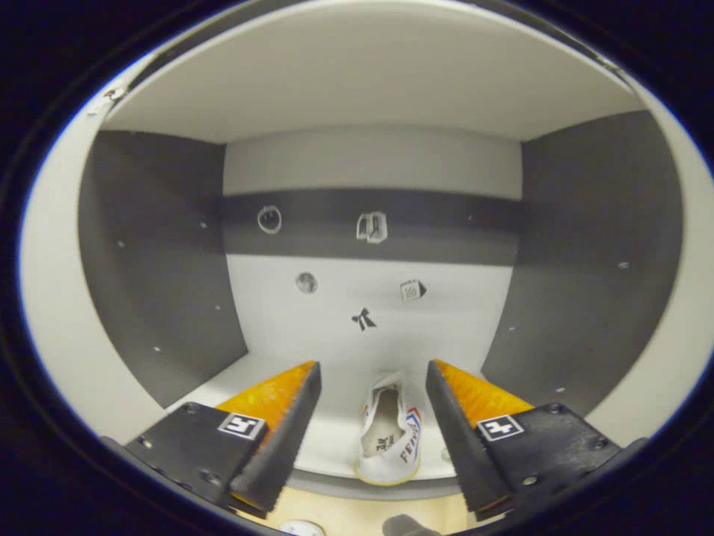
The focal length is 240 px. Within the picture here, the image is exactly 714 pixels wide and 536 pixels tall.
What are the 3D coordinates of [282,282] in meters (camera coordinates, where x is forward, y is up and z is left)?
(0.397, -0.028, 0.130)

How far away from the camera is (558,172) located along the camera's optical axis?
0.19 m

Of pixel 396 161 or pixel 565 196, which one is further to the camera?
pixel 396 161

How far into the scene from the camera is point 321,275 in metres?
0.38

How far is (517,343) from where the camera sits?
0.923 ft

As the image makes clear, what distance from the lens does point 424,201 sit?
1.058 feet

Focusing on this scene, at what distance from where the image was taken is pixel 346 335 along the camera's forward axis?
1.345ft

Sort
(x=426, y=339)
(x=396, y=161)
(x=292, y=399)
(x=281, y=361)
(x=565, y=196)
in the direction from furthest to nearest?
1. (x=281, y=361)
2. (x=426, y=339)
3. (x=396, y=161)
4. (x=565, y=196)
5. (x=292, y=399)

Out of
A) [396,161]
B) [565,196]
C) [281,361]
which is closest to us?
[565,196]

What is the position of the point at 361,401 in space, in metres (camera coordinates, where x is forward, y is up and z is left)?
(0.331, -0.245, -0.003)

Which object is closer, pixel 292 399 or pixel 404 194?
pixel 292 399

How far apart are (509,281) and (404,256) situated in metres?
0.18

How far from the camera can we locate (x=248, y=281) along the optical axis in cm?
40.5

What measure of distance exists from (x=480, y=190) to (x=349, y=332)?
13.46 inches

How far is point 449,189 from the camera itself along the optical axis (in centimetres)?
31.0

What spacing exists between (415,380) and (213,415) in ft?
1.36

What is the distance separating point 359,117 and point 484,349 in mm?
485

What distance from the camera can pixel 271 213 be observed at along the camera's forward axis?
36.3cm

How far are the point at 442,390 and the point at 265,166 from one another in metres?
0.41

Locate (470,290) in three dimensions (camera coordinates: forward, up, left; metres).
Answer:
(0.348, -0.041, -0.181)

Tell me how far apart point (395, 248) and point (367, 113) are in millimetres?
226

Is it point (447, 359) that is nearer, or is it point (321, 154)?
point (321, 154)

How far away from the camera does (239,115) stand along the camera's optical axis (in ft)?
0.71
